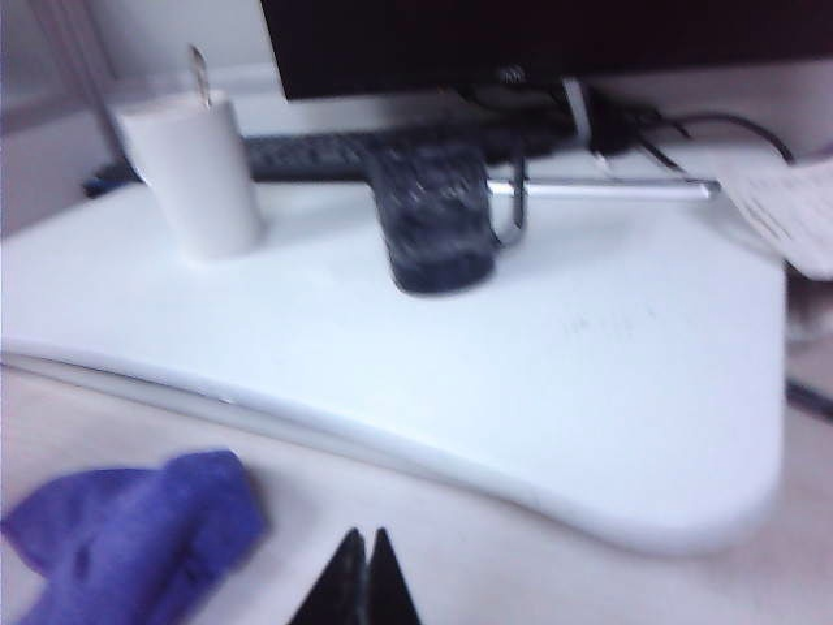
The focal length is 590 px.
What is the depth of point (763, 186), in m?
0.401
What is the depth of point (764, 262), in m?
0.355
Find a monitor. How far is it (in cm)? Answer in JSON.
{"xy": [336, 46], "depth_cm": 59.3}
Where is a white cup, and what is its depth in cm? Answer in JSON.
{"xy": [184, 143], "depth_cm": 44.5}
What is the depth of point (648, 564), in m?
0.255
